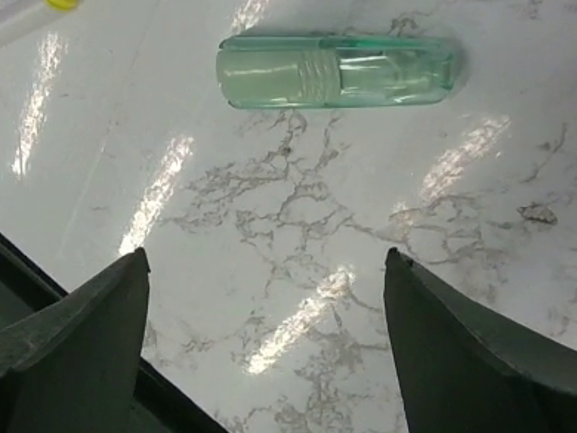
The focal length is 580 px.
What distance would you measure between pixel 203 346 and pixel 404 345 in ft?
0.672

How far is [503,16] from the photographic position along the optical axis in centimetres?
17.5

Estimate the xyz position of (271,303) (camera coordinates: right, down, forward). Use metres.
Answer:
(-0.008, 0.041, 0.279)

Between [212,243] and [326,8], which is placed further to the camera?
[212,243]

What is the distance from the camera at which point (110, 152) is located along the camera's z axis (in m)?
0.275

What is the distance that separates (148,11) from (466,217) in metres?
0.148

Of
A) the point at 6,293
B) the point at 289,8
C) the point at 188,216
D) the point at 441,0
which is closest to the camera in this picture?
the point at 441,0

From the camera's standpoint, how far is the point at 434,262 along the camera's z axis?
229 millimetres

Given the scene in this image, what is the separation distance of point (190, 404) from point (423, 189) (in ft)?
0.706

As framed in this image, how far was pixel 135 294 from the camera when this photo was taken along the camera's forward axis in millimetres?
137

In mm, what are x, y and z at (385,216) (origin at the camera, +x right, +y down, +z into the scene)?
(38, 0, 228)

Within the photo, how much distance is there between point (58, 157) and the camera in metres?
0.293

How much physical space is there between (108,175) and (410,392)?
20.3 cm

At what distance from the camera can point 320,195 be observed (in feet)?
0.775

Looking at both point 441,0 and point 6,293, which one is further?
point 6,293

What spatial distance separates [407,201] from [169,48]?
11.3 cm

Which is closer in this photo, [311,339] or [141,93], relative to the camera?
[141,93]

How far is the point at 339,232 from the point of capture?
0.793ft

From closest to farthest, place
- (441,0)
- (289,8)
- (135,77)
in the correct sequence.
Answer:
(441,0), (289,8), (135,77)

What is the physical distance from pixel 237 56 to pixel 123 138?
0.087 metres

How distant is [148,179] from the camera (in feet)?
0.895

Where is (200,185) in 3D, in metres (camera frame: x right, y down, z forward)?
(-0.040, -0.014, 0.261)

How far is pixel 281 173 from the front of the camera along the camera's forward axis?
9.40 inches
